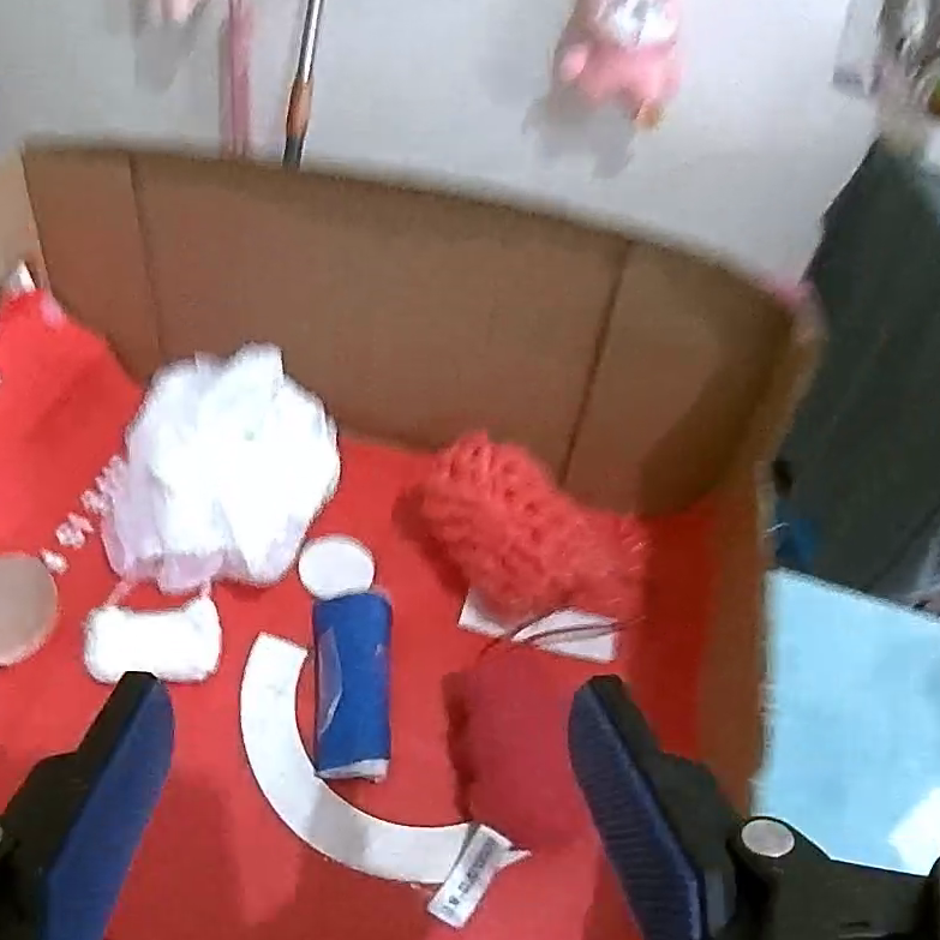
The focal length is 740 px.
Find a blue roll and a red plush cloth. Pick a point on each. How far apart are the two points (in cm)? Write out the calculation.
Blue roll: pixel (355, 622), depth ≈ 27.6 cm
Red plush cloth: pixel (536, 551), depth ≈ 26.8 cm
Difference in the image plane ≈ 7.2 cm
Depth difference = 27.6 − 26.8 = 0.8 cm
Total distance = √(difference in the image plane² + depth difference²) = √(7.2² + 0.8²) = 7.2 cm
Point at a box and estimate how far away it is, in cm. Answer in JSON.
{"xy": [435, 313], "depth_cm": 29.9}
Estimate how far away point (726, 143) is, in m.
0.983
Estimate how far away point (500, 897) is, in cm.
21.9
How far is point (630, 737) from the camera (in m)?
0.092
